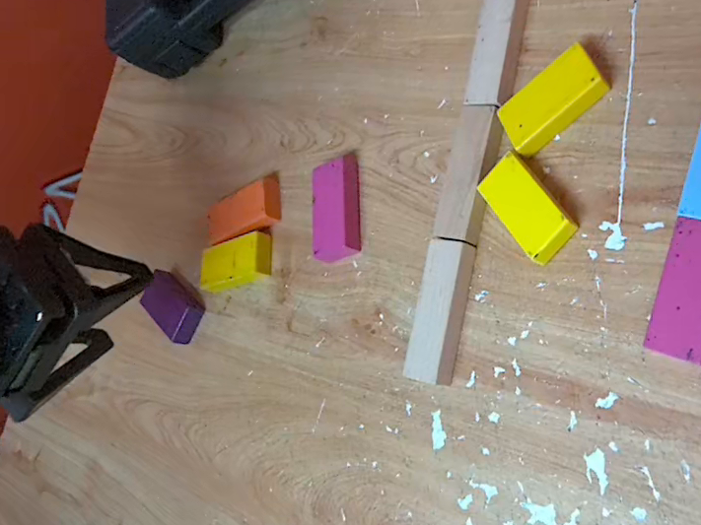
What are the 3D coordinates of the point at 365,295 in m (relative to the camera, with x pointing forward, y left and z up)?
(0.436, -0.013, -0.020)

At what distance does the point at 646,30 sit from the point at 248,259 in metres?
0.305

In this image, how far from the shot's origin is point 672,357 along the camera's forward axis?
273mm

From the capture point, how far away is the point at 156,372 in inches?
22.57

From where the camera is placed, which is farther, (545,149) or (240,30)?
(240,30)

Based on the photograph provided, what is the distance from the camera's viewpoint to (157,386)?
0.567m

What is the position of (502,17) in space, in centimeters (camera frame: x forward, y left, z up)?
(38.6, -9.1, 13.7)

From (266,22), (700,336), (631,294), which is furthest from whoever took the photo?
(266,22)

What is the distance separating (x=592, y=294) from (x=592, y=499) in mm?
95

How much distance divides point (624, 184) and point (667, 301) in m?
0.070

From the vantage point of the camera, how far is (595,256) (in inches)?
12.82

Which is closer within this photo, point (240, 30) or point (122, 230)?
point (240, 30)

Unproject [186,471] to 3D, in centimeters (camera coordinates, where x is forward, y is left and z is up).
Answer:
(51.9, 11.0, -14.0)

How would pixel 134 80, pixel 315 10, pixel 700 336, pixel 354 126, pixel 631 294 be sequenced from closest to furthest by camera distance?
pixel 700 336, pixel 631 294, pixel 354 126, pixel 315 10, pixel 134 80

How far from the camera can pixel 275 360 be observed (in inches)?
18.88

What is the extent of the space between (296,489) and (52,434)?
306mm

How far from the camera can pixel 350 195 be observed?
1.484ft

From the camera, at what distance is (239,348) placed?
1.671 ft

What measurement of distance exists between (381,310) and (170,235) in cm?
25.0

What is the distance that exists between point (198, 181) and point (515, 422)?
355 millimetres

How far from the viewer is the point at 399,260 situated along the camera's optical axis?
0.420 meters

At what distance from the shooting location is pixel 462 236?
0.375 m

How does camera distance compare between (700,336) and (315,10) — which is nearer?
(700,336)
